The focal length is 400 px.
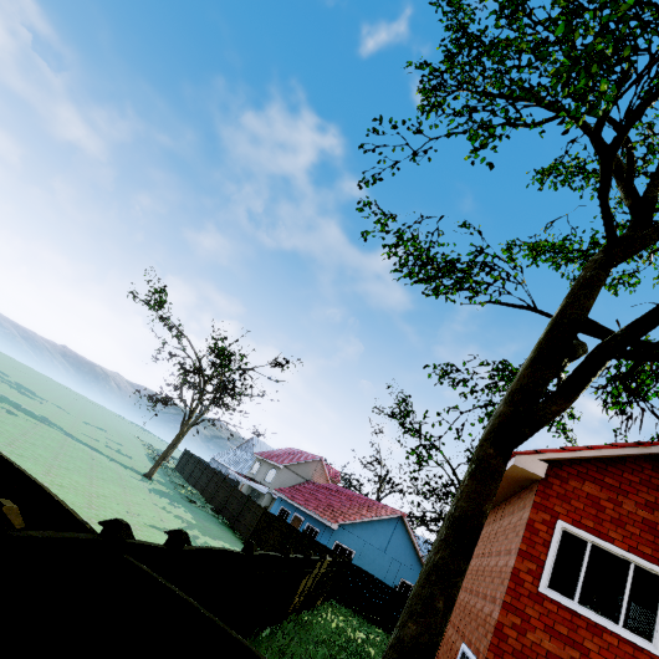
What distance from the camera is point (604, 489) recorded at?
26.4 ft

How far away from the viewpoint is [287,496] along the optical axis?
3342 centimetres

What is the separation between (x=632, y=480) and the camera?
806 cm

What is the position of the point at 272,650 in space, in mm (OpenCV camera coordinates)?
(-1476, 8382, 10024)

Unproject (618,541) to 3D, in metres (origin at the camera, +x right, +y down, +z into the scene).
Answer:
(5.61, 4.13, 7.57)

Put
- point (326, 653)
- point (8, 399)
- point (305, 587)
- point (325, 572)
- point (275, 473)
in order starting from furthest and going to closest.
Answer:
point (275, 473), point (8, 399), point (325, 572), point (305, 587), point (326, 653)

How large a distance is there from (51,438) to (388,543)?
2387 centimetres

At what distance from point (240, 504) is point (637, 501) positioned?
88.3ft

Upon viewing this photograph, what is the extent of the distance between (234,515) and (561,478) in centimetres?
2624

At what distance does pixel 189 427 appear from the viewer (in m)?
51.5

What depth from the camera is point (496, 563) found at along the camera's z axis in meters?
9.02

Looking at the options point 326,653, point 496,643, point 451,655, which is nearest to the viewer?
point 496,643

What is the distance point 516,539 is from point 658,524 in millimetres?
2617

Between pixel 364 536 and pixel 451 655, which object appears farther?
pixel 364 536

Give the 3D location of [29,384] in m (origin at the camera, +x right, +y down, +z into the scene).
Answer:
(-38.18, 7.15, 50.30)

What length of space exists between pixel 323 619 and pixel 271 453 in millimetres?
35328

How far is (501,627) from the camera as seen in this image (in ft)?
23.5

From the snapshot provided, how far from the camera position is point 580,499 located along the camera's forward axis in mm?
8033

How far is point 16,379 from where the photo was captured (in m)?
47.4

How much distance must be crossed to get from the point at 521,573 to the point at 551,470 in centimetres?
217

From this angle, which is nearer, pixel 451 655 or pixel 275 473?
pixel 451 655

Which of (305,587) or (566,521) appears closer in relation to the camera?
(566,521)

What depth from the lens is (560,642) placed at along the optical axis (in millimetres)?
6927
